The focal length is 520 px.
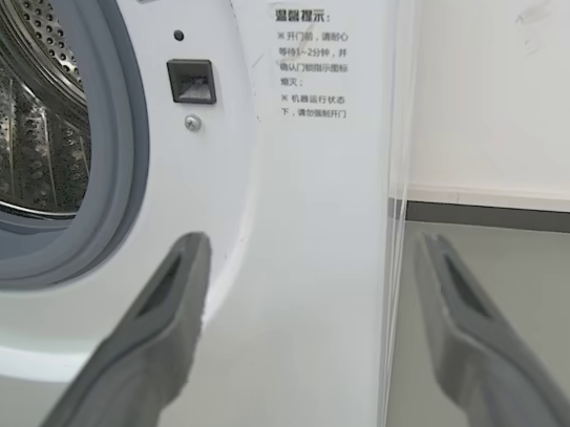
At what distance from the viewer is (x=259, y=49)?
22.2 cm

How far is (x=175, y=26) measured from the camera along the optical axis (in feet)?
0.815

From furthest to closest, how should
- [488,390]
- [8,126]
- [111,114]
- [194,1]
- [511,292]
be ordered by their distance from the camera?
[511,292] > [8,126] > [111,114] > [194,1] > [488,390]

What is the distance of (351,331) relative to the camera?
0.309 meters

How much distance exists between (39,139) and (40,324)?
343 millimetres

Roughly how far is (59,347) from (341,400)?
240 millimetres

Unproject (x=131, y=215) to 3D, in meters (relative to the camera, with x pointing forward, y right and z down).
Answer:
(0.327, -0.096, 0.001)

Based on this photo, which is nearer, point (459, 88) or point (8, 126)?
point (8, 126)

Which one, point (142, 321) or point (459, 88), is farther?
point (459, 88)

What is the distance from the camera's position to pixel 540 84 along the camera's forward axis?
0.772m

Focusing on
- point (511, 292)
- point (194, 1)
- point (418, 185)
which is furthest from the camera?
point (418, 185)

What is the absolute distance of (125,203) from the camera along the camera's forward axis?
0.319 metres

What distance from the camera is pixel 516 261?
0.849 m

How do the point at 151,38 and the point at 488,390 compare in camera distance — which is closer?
the point at 488,390

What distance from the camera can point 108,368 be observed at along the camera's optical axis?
0.258 feet

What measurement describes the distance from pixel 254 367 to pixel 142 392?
285 mm

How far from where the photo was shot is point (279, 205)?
0.878ft

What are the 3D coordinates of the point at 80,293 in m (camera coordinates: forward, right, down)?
(0.386, -0.151, 0.059)

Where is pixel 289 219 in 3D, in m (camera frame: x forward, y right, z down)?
(0.271, 0.002, 0.003)

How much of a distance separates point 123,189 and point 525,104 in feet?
2.266

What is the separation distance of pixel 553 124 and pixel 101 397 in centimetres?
86.7

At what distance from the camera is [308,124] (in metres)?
0.237

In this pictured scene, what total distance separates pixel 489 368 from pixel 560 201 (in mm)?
888
